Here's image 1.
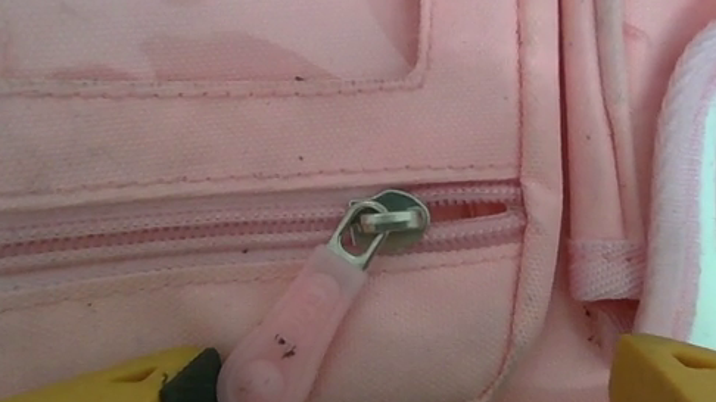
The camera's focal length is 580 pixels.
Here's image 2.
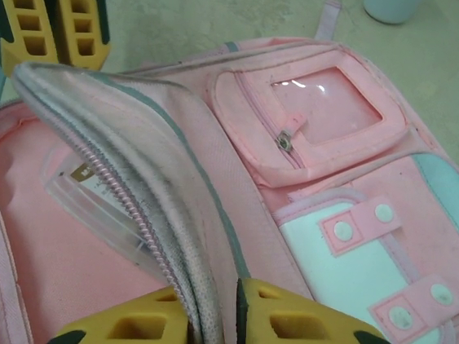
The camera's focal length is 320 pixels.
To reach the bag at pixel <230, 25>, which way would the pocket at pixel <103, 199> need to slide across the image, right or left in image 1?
right
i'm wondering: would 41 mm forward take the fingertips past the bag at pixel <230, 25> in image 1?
yes
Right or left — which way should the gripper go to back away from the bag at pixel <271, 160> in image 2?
left
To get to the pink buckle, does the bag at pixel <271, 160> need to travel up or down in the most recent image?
down
